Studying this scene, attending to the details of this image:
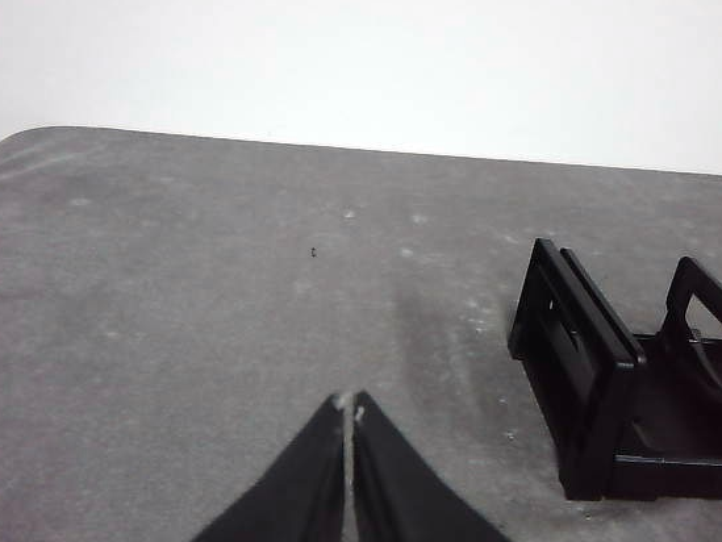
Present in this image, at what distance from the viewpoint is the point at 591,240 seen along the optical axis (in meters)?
0.544

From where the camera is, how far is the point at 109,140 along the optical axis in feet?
2.217

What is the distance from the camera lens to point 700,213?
62.4 cm

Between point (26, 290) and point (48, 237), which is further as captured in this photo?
point (48, 237)

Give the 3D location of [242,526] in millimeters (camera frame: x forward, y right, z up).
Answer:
(76, -15, -33)

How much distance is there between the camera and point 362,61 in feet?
2.206

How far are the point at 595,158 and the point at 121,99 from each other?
22.31 inches

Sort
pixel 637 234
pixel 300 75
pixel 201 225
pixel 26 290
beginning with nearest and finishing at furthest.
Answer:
pixel 26 290
pixel 201 225
pixel 637 234
pixel 300 75

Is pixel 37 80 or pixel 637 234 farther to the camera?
pixel 37 80

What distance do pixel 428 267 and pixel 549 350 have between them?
0.513 ft

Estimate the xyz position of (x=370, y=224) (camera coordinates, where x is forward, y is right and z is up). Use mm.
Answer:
(536, 8, 42)

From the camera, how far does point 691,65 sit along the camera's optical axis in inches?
26.66

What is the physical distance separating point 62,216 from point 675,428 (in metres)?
0.472

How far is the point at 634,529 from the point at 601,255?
11.49 inches

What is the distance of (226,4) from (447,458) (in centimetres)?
54.6

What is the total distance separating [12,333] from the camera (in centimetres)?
35.5

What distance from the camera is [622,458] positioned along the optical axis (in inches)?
10.86

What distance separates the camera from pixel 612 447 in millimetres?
268

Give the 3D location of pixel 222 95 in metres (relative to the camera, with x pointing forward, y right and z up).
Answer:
(0.690, -0.160, 0.204)

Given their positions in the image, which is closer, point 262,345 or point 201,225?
point 262,345

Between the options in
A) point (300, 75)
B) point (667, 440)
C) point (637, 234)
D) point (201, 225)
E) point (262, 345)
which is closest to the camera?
point (667, 440)

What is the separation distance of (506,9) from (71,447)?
59.4cm

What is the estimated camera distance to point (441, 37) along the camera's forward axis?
0.661 meters
